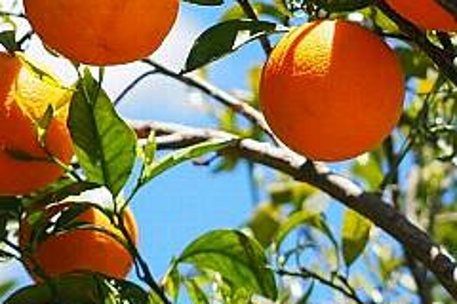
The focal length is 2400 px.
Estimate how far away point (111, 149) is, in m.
1.21
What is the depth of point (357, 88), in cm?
121.6
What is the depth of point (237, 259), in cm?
132.9
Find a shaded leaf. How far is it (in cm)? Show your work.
Position in the image: (101, 135)
Endpoints: (80, 76), (119, 192)
Apparent size = sqrt((119 - 80)^2 + (192 - 76)^2) = 122 px
Real size ≈ 6.1 cm
Depth = focal length * real size / apparent size = 2400 * 6.1 / 122 = 120.0 cm
